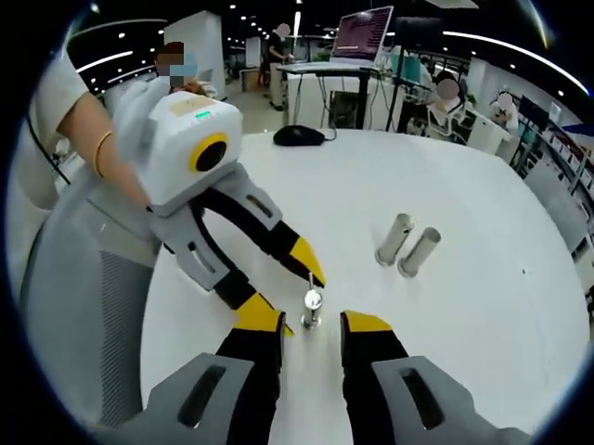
The photo places the spot at pixel (161,125) at a depth of 0.2 feet.
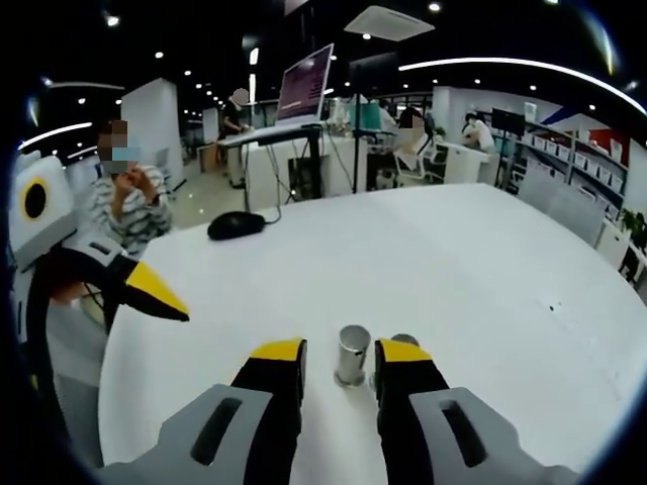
The photo places the spot at pixel (453,153) at a depth of 8.8 feet.
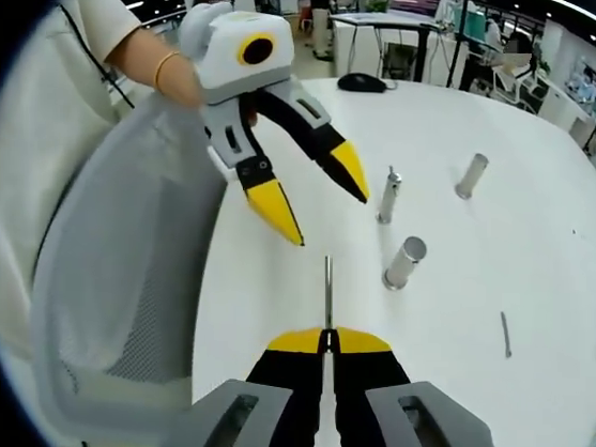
The photo places the spot at pixel (302,153) at a depth of 1.0 feet.
